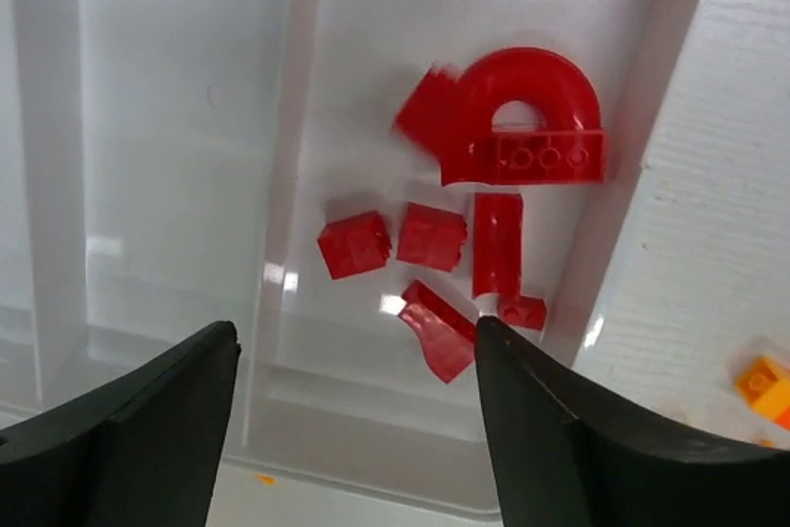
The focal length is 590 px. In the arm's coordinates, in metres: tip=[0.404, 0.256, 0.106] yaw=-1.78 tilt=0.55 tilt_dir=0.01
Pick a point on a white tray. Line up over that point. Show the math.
White tray: pixel (256, 36)
Spot straight below the gripper: (382, 260)
Offset right in the picture ≈ -0.041 m
Offset up in the picture ≈ 0.073 m
Picture right, in the arm's axes = (cos(yaw), sin(yaw)) = (cos(-1.78), sin(-1.78)) = (-0.208, -0.978)
Picture up, in the arm's axes = (-sin(yaw), cos(yaw)) = (0.978, -0.208)
Move = offset right × picture right + offset up × picture up = -0.041 × (-0.208, -0.978) + 0.073 × (0.978, -0.208) = (0.080, 0.025) m
Goal = tip + move = (0.404, 0.256) + (0.080, 0.025) = (0.484, 0.281) m
Length of the move = √(0.080² + 0.025²) = 0.084 m
Lined up before moving (within 0.02 m)? 0.084 ≥ 0.02, so no
